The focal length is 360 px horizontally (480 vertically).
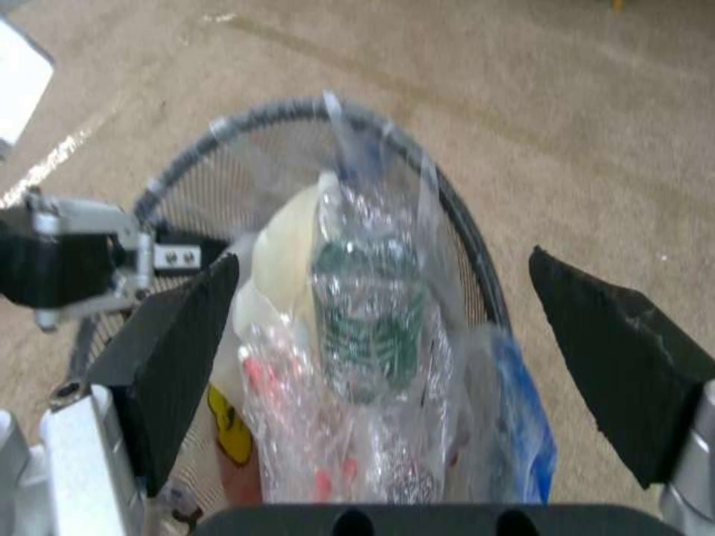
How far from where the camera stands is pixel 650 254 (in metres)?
0.64

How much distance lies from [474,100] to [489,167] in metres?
0.18

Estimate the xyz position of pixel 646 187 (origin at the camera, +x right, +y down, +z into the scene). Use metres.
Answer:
(0.570, -0.121, 0.710)

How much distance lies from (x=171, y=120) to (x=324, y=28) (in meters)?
0.44

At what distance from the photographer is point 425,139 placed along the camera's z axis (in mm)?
783

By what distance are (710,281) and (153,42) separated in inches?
50.44

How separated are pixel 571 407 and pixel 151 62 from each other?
3.526ft

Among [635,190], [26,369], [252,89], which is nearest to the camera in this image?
[26,369]

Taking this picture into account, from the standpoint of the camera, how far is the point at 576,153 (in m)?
0.75

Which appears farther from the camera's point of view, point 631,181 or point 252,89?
point 252,89

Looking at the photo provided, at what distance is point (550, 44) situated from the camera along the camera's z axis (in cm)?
93.6

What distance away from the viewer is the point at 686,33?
3.080 ft

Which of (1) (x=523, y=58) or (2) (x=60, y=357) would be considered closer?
(2) (x=60, y=357)

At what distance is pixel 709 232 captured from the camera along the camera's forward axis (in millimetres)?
661

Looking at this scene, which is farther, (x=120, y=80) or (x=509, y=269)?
(x=120, y=80)

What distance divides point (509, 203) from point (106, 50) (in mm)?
1036

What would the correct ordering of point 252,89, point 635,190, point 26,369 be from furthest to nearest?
point 252,89 > point 635,190 > point 26,369

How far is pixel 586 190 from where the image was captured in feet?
2.30

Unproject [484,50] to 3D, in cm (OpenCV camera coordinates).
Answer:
(32.7, -42.4, 93.0)

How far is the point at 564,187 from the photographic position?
2.317 feet

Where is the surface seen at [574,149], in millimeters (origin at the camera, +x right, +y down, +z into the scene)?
(456, -190, 758)

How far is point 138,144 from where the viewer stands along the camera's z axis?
78.0 cm

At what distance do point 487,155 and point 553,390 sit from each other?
381mm
